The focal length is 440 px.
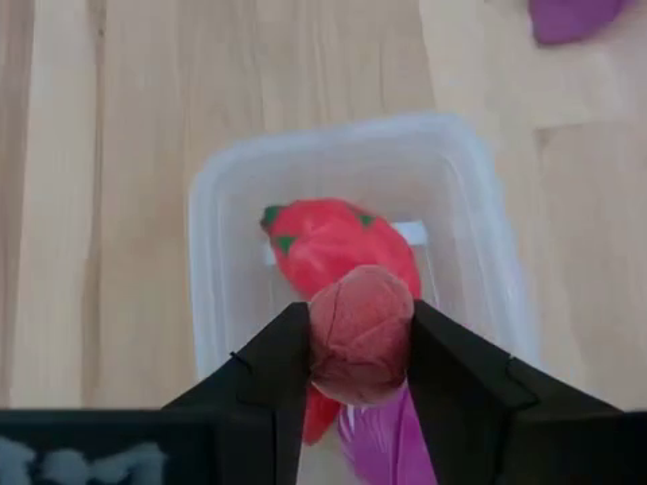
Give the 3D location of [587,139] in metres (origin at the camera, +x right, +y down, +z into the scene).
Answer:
(0.135, -0.053, 0.225)

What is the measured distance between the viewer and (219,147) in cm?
23.8

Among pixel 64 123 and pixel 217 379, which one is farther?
pixel 64 123

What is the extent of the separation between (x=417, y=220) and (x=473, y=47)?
4.10 inches

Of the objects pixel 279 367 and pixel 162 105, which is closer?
pixel 279 367

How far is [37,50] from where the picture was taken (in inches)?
10.24

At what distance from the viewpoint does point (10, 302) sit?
226 millimetres

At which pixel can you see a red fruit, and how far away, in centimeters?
[339, 243], 17.3 centimeters

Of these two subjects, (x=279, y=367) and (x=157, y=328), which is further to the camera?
(x=157, y=328)

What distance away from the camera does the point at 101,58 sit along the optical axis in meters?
0.256

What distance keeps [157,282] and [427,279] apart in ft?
0.452

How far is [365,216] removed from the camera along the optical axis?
0.179 metres

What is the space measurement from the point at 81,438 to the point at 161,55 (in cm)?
26.4

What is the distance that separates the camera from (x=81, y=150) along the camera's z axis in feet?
0.798

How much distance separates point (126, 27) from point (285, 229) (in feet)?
0.588

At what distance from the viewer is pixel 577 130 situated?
22.6 centimetres

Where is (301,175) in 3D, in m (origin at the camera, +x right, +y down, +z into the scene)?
(-0.010, -0.030, 0.193)

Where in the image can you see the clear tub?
(233, 181)

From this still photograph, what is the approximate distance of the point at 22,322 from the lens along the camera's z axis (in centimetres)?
22.3

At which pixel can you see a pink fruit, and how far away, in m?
(359,330), 0.092 m
